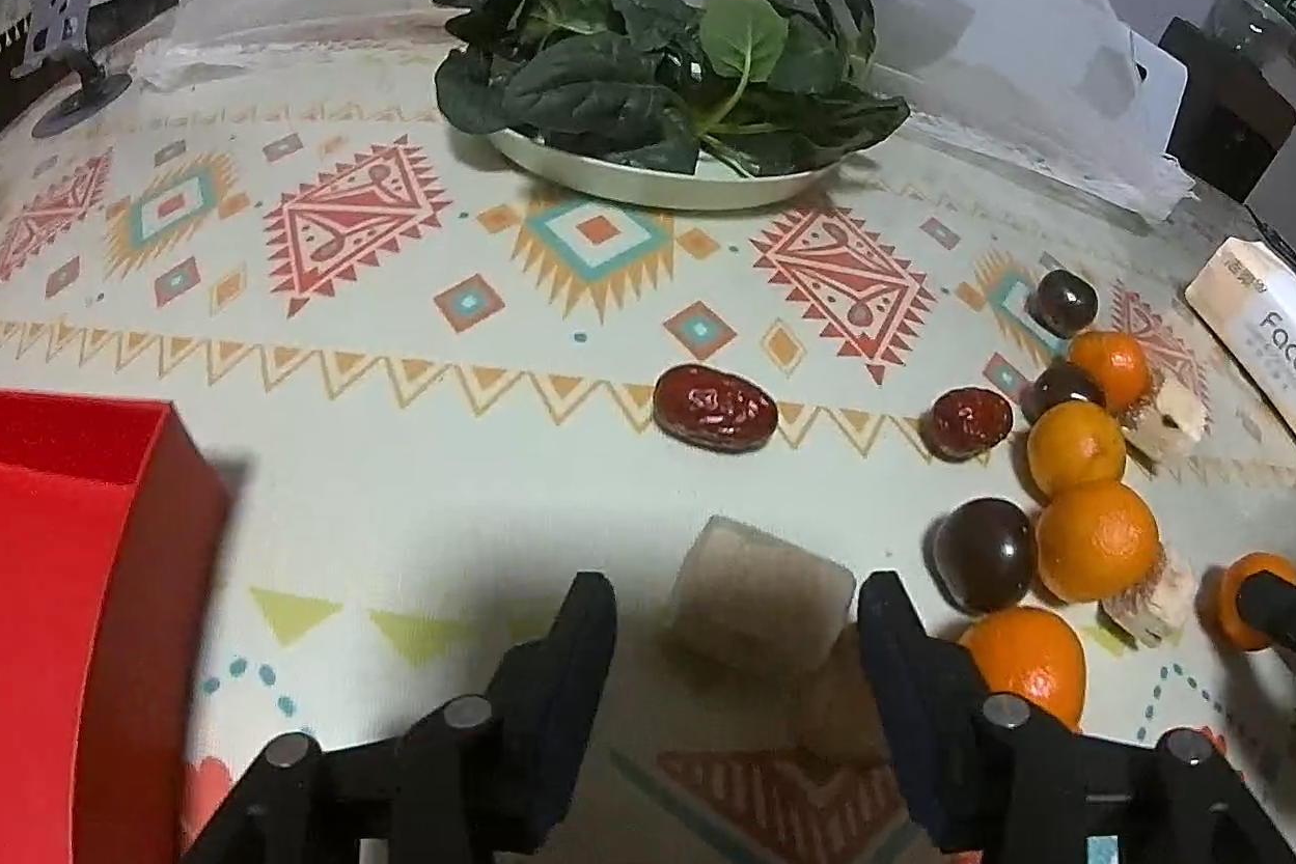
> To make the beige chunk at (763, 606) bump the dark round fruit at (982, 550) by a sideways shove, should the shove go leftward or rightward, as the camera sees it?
rightward
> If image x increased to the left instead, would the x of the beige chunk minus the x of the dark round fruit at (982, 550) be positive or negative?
positive
